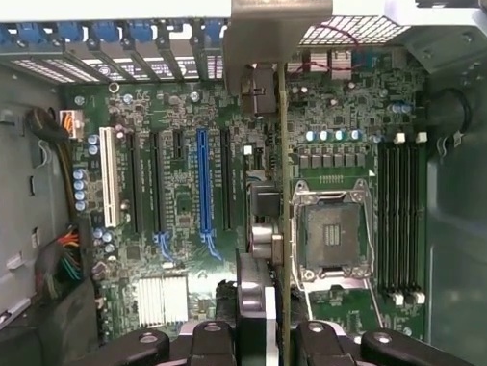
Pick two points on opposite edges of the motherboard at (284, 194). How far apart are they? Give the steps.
Actual size: about 31.5 cm
Endpoints: (75, 196), (423, 193)
Size in pixels = sqrt((423 - 75)^2 + (196 - 193)^2) = 348 px
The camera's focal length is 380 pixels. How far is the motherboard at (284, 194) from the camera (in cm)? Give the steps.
Distance from the camera = focal length * actual size / size in pixels = 380 * 31.5 / 348 = 34.4 cm
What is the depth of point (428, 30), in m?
0.25
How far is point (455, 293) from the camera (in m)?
0.32
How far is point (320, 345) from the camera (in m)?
0.10
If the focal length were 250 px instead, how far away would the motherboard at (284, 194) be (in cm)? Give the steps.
Distance from the camera = focal length * actual size / size in pixels = 250 * 31.5 / 348 = 22.6 cm
